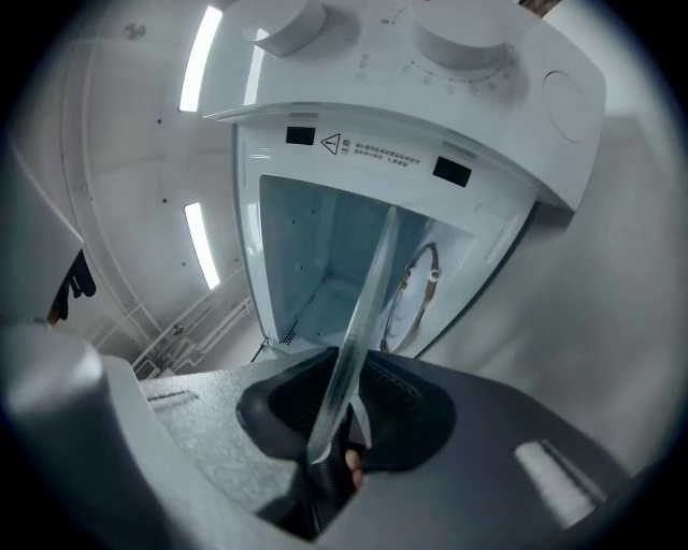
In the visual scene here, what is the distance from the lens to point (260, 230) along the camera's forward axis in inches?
5.97

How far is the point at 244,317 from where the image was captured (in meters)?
2.730

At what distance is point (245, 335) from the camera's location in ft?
8.156

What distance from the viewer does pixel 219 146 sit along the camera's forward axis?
1669 mm

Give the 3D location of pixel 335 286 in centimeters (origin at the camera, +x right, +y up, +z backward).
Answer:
(-3.3, -4.2, -44.6)

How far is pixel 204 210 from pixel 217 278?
3.873ft

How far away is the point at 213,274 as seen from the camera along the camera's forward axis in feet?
5.507

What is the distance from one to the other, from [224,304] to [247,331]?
67.7 centimetres

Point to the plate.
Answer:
(366, 313)

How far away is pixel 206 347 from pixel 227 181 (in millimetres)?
2657

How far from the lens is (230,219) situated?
249.2 cm

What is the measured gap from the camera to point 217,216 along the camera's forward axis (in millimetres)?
2197

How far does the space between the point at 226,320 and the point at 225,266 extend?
117.5cm

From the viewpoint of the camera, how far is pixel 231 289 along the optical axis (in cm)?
275.5

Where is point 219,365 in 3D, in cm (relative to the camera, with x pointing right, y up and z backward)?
(-207.1, -153.7, -196.6)
